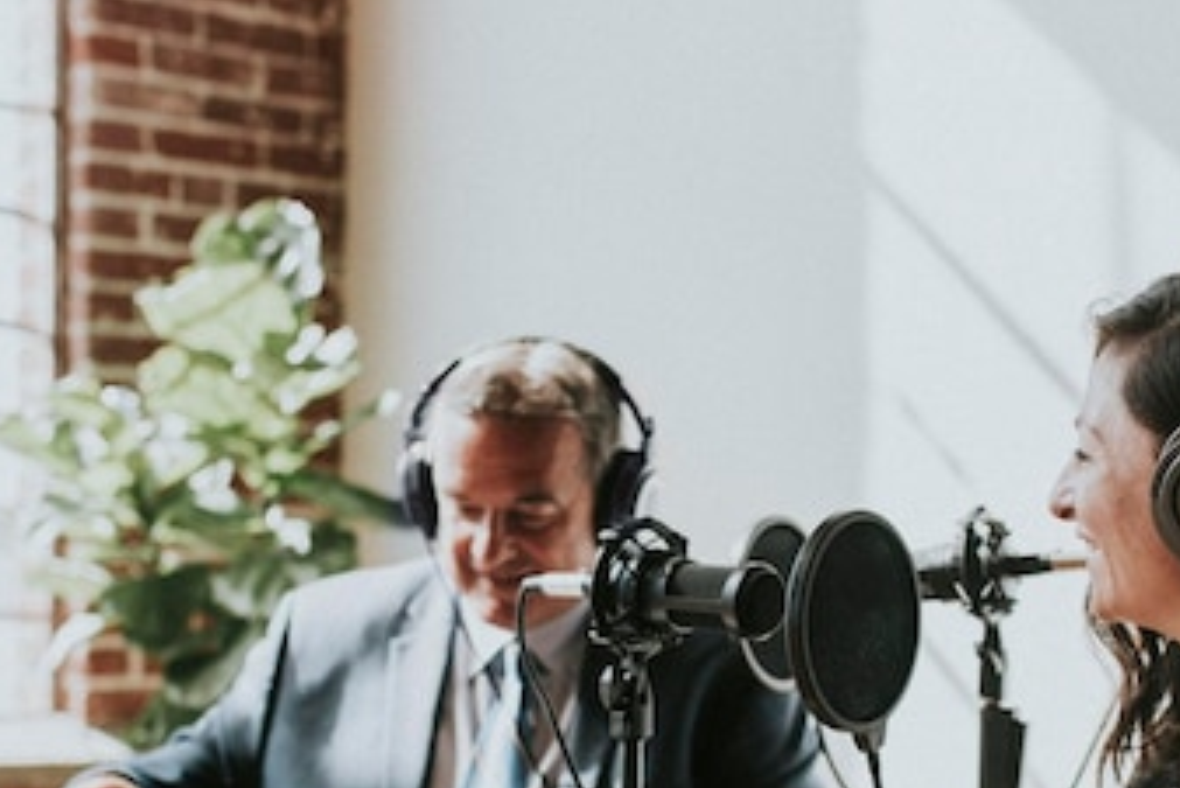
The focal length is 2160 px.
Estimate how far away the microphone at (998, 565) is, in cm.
183.8
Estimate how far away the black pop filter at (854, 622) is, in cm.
149.8
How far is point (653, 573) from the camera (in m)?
1.634
